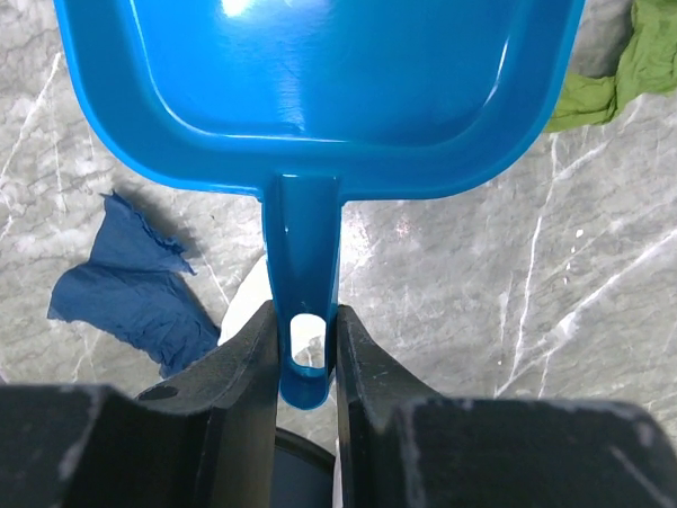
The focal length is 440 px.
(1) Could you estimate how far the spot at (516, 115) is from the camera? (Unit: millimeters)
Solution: 106
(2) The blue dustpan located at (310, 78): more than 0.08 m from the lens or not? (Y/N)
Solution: Y
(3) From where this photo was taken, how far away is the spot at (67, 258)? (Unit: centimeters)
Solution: 27.5
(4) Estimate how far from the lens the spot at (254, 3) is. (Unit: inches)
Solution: 4.2
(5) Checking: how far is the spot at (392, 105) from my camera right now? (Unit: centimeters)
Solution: 11.3
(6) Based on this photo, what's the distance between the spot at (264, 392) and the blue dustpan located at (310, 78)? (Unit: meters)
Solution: 0.077
